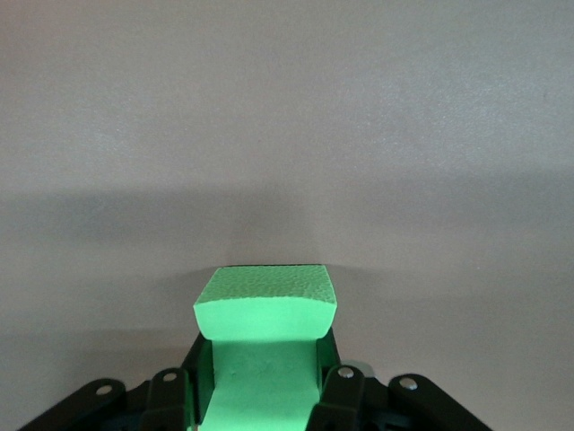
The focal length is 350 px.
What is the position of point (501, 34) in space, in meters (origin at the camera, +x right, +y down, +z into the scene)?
(0.111, -0.095, 0.180)

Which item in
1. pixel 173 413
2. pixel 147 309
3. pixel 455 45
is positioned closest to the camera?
pixel 173 413

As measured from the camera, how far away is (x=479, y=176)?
0.192 m

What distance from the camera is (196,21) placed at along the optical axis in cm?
18.3

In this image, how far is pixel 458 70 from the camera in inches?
7.22

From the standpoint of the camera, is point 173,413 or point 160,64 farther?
point 160,64

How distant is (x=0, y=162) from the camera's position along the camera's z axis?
0.644 ft

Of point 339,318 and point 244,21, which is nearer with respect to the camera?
point 244,21

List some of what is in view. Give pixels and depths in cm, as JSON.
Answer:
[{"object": "green block", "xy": [266, 351], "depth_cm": 13.8}]

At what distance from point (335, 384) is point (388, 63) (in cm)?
15.9

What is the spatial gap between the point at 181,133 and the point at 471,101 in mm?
159

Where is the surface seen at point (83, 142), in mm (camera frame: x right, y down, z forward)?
(-115, -42, 194)

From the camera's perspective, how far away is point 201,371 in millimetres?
126

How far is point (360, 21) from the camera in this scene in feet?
0.593

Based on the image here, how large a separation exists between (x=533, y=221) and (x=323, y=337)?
0.468 ft

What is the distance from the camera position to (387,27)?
0.593ft

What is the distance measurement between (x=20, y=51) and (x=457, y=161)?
0.246 meters

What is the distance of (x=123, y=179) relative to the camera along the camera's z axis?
0.644 feet
